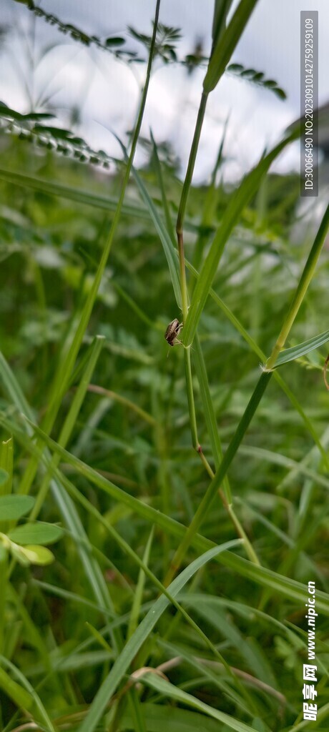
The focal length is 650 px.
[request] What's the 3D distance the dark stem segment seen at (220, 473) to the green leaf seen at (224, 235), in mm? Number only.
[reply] 68
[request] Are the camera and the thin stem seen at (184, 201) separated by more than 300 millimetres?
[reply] no
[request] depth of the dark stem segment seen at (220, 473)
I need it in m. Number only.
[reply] 0.187
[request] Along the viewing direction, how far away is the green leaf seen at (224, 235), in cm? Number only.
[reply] 17.9
